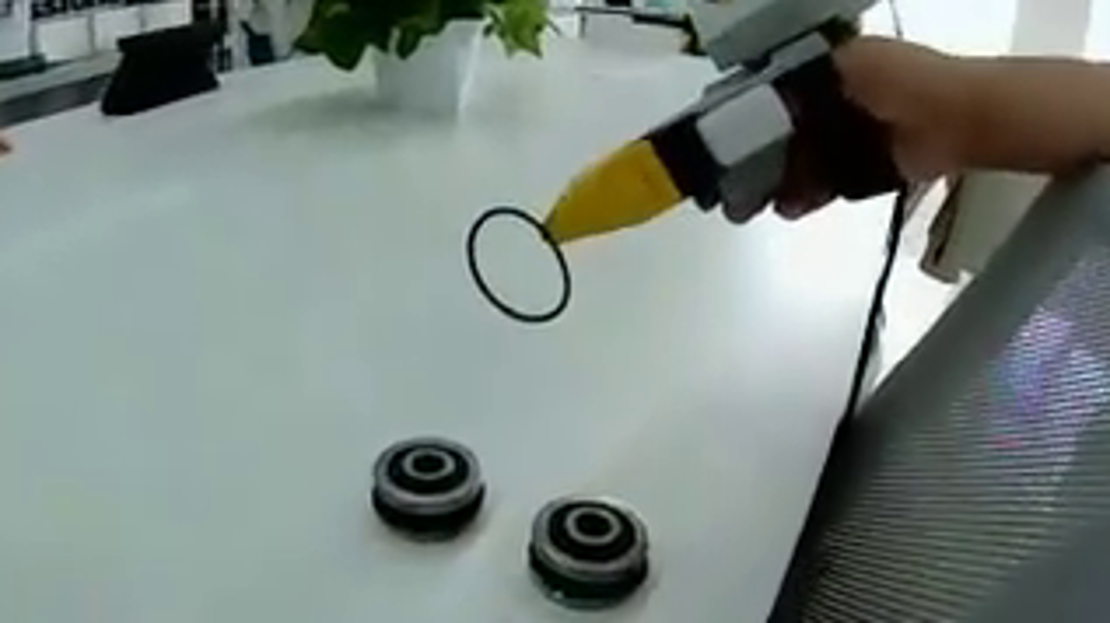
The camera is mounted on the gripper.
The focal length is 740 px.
### Teleop here, how wide is the small metal wheel at 425,488 so I can set the jaws? (in meters)
0.042 m.

### Give the depth of the small metal wheel at 425,488 relative to the camera. (in meters)
0.273 m.

